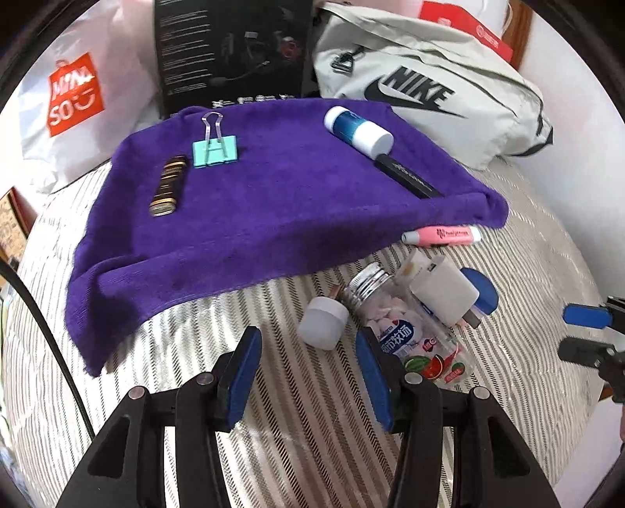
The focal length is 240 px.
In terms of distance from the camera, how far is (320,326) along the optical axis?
0.118 metres

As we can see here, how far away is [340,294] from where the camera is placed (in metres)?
0.138

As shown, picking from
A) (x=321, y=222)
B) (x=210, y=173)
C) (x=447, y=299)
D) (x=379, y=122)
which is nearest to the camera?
(x=447, y=299)

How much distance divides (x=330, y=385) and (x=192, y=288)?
9.4 cm

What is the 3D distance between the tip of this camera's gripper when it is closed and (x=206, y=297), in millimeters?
67

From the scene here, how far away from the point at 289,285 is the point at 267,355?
0.046 m

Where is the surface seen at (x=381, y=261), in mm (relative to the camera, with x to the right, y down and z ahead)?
(51, -6, 166)

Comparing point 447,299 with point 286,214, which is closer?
point 447,299

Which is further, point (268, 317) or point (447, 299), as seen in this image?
point (268, 317)

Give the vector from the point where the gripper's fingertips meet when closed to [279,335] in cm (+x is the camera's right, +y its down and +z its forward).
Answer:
(-1.7, 0.2, 0.2)

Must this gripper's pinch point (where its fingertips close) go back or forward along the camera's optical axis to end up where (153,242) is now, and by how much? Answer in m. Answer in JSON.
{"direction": "forward", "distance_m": 0.019}

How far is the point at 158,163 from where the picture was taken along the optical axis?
0.196m

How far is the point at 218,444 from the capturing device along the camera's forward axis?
95 mm

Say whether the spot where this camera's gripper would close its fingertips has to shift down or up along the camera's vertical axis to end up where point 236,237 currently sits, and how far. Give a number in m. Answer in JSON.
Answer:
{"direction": "up", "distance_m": 0.052}

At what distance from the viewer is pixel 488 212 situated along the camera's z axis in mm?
183

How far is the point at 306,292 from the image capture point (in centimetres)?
14.9

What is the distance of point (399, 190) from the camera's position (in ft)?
0.675

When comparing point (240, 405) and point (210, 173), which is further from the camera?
point (210, 173)

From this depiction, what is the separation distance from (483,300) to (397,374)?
0.281 ft

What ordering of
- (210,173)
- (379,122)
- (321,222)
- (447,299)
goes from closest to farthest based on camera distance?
(447,299)
(321,222)
(210,173)
(379,122)

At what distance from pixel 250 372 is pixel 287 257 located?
0.068m

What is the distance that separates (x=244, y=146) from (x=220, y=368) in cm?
22.1

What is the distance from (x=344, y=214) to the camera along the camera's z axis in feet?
0.437

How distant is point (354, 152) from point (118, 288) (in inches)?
9.52

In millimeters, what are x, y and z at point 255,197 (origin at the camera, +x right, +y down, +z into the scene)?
(-42, -58, 181)

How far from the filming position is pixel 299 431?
0.341 feet

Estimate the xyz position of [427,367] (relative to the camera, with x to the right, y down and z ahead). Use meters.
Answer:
(0.058, 0.048, 0.101)
